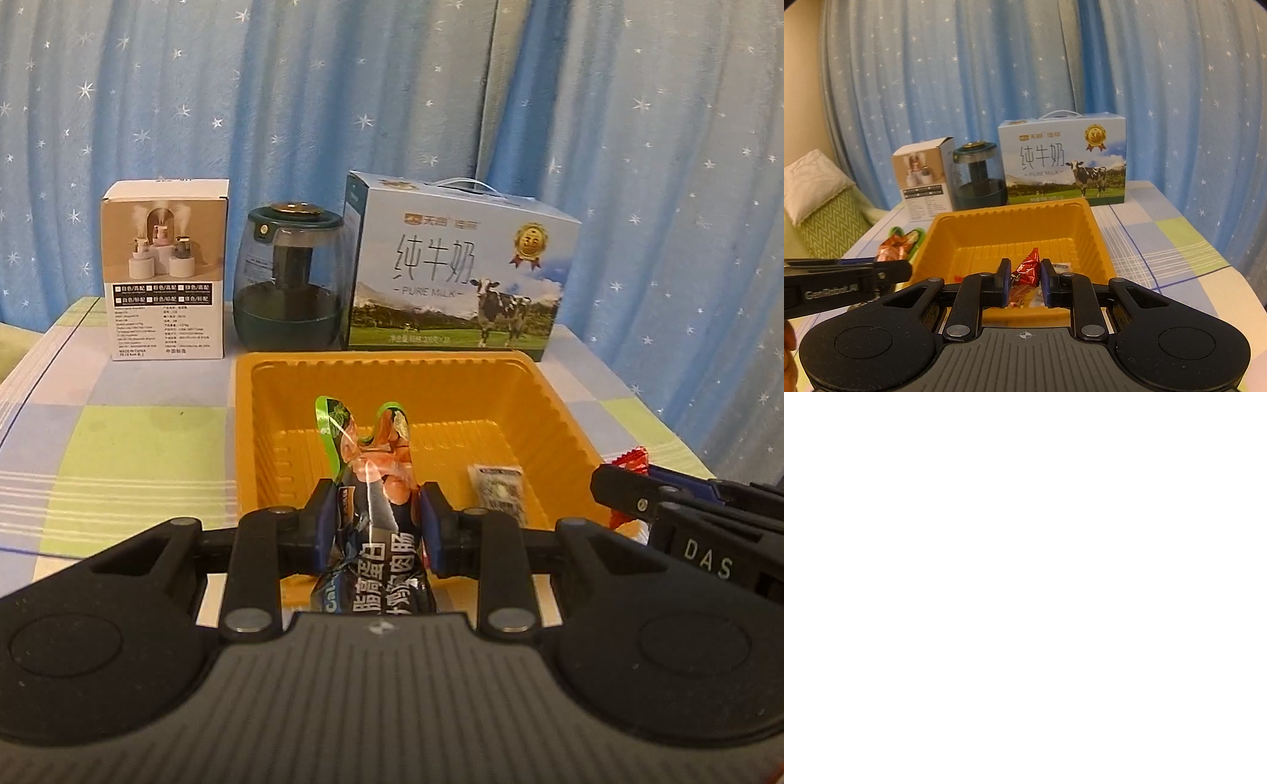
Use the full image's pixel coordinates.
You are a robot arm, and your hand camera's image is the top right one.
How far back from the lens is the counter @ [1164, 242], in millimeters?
363 mm
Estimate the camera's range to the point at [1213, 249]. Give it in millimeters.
311 mm
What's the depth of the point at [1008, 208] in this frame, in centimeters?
39.4 cm
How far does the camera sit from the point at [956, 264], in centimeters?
38.0 cm
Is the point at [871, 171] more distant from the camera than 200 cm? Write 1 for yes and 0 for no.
0
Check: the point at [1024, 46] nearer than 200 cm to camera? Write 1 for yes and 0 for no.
1
